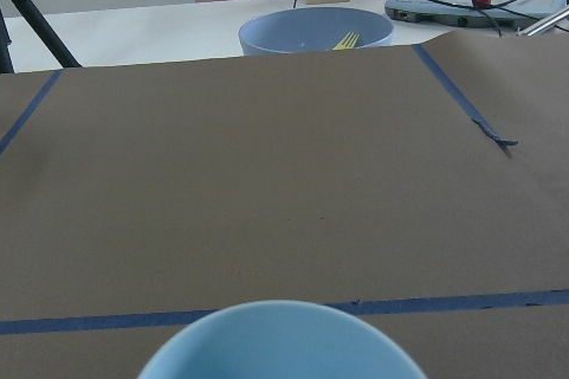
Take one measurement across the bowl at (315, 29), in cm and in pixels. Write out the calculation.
Real size ~ 19.6 cm
Opposite edges: (239, 34), (392, 24)
Size in the image = sqrt((392 - 239)**2 + (34 - 24)**2) = 153 px
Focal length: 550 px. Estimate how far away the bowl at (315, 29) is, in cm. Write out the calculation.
Depth = focal length * real size / size in the image = 550 * 19.6 / 153 = 70.5 cm
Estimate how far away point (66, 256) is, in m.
0.343
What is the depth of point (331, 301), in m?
0.293
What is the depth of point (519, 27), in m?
0.910
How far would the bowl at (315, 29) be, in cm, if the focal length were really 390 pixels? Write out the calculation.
Depth = focal length * real size / size in the image = 390 * 19.6 / 153 = 50.0 cm
